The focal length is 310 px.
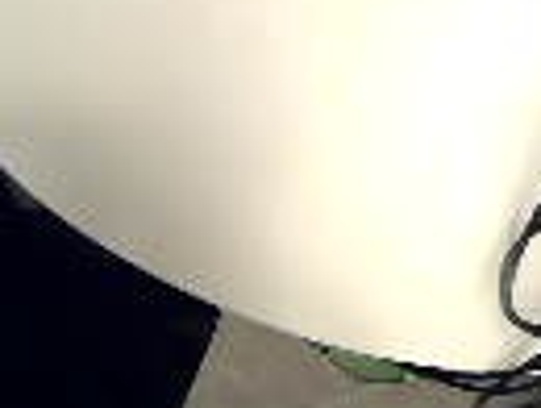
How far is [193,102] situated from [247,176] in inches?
1.38

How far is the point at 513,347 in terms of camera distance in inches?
5.38

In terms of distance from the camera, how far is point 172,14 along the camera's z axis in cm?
11.1

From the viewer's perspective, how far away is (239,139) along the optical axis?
4.71 inches

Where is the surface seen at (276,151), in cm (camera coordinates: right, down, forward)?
(0.2, -1.9, 11.9)

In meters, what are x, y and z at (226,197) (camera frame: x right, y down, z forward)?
(-0.017, -0.002, 0.125)

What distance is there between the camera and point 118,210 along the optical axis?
0.132 meters

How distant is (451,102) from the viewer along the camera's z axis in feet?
0.351

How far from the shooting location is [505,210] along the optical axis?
119 millimetres

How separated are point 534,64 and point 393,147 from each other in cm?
8.0

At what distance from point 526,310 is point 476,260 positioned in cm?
6.3

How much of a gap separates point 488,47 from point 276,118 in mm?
96

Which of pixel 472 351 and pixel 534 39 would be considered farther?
pixel 472 351

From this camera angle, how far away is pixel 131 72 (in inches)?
4.69

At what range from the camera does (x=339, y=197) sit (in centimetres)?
12.1

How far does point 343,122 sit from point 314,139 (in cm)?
1.3

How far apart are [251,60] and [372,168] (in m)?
0.063

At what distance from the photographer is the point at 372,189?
120 mm

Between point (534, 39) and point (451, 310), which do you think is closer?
point (534, 39)

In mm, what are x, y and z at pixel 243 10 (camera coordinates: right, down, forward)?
(-14, -71, 107)
